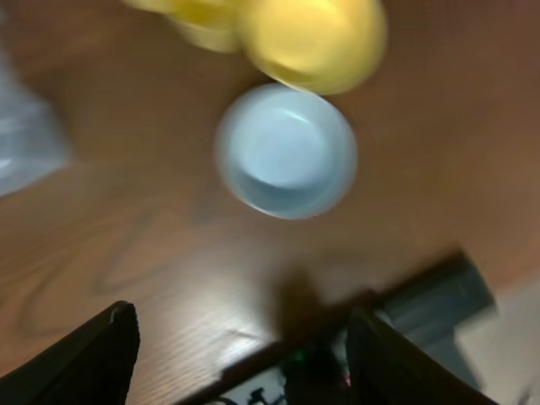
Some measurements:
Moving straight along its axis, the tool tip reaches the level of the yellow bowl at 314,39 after 336 mm.
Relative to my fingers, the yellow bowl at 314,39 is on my right.
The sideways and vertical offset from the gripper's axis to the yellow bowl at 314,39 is 76 mm right and 67 mm up.
